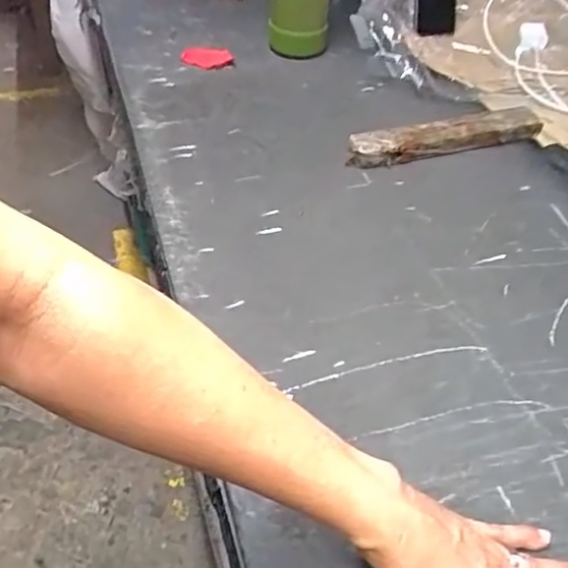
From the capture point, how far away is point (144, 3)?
44.12 inches

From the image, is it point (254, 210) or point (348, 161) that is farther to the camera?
point (348, 161)

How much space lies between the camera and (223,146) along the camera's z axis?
2.548 feet

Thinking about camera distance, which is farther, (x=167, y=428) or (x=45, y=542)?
(x=45, y=542)

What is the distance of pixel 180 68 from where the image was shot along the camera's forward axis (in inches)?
35.78

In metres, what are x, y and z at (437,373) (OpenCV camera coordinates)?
(0.140, 0.082, 0.540)

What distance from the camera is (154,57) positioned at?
3.074 ft

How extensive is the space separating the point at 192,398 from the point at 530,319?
0.417 metres

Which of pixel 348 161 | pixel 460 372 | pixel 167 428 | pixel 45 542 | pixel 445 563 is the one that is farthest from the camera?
pixel 45 542

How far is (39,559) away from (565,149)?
126.0 centimetres

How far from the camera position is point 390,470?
36.7 cm

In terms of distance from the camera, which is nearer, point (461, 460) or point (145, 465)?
point (461, 460)

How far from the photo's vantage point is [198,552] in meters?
1.268

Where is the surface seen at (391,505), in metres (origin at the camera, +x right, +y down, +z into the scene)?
(0.063, 0.129, 0.345)

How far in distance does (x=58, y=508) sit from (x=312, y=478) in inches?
46.49

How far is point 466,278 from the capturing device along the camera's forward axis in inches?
25.01

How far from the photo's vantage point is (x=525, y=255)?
0.666 meters

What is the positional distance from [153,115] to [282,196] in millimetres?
245

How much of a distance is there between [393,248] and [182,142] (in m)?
0.315

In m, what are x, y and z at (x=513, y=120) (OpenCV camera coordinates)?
(0.315, -0.224, 0.813)

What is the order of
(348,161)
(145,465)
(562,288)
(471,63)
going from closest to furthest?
(562,288) → (348,161) → (471,63) → (145,465)

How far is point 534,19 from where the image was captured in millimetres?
1075

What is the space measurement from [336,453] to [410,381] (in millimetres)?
204
